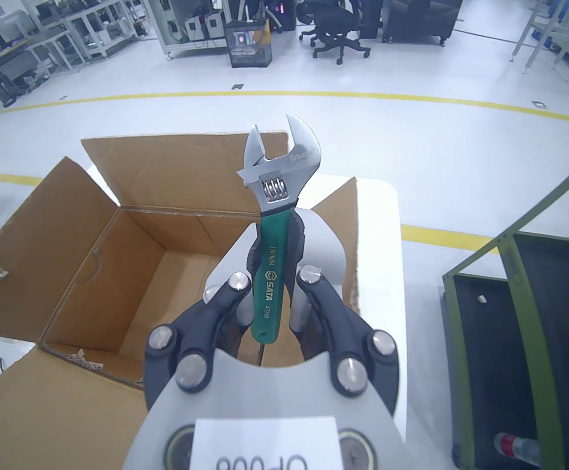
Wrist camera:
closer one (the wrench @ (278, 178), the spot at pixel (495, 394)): The wrench @ (278, 178).
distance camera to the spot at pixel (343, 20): 219.3 cm.
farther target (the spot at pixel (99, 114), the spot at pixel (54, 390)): The spot at pixel (99, 114).
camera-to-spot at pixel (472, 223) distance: 115.5 cm.
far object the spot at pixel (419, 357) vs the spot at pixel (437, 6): The spot at pixel (437, 6).
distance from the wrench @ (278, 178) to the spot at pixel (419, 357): 107.0 cm.
